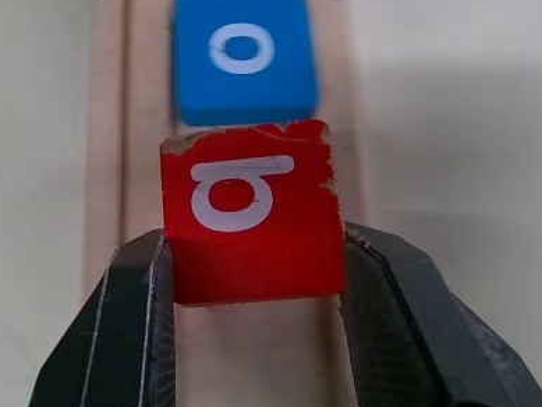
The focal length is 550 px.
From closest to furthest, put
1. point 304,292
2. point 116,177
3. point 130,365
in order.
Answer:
point 130,365 < point 304,292 < point 116,177

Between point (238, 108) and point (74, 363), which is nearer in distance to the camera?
point (74, 363)

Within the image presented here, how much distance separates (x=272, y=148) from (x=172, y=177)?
1.9 centimetres

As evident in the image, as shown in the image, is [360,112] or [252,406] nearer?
[252,406]

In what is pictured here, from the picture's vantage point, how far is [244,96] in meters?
0.125

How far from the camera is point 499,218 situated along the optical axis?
13.5cm

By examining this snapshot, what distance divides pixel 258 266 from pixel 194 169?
0.021 meters

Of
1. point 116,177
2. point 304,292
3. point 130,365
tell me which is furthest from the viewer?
point 116,177

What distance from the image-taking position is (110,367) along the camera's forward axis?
0.061m

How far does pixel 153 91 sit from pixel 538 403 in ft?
0.326

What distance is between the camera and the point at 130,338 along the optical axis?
0.212 feet

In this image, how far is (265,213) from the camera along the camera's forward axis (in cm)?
9.6

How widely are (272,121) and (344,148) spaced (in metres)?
0.019

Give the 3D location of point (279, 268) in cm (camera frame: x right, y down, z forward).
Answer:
(0.1, 1.1, 9.5)

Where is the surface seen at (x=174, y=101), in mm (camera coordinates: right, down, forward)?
(-23, -24, 129)

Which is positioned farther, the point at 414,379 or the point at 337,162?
the point at 337,162

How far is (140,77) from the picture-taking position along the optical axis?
12.9cm

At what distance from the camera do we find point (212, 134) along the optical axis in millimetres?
101

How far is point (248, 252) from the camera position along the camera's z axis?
9.5 cm

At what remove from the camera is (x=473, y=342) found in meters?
0.067

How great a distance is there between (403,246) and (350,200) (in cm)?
4.5

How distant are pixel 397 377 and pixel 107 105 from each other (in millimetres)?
90

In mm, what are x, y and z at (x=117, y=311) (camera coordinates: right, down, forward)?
(-19, 14, 68)
